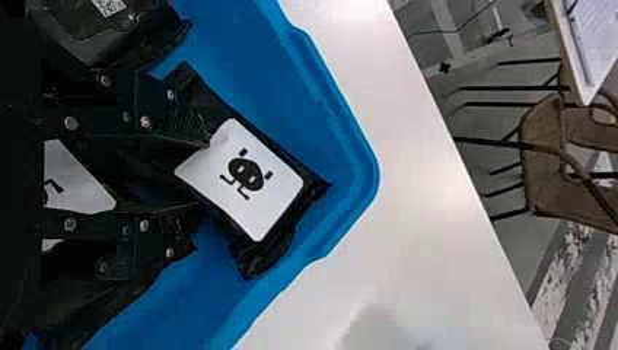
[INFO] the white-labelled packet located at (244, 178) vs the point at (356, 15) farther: the point at (356, 15)
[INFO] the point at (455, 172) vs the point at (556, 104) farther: the point at (556, 104)
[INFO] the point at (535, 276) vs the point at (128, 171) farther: the point at (535, 276)
